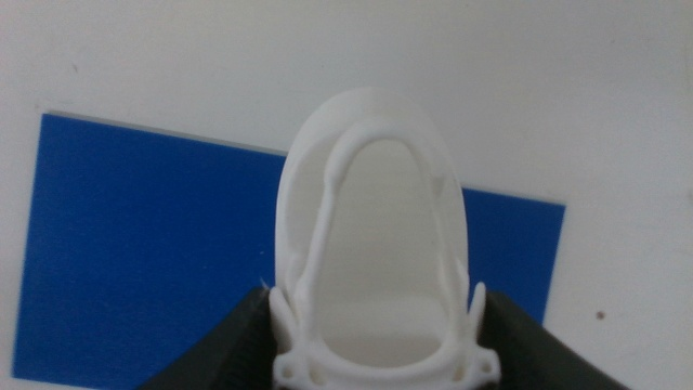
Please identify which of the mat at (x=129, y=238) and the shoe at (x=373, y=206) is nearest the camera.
the shoe
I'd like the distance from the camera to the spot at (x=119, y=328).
18.4 centimetres
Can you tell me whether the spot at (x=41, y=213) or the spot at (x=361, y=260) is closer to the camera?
the spot at (x=361, y=260)
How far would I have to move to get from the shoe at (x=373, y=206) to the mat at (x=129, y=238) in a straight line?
9.8 centimetres
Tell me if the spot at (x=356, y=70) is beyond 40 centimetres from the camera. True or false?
false
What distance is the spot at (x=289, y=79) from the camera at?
18.6 centimetres
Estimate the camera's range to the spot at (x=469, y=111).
19.2 centimetres
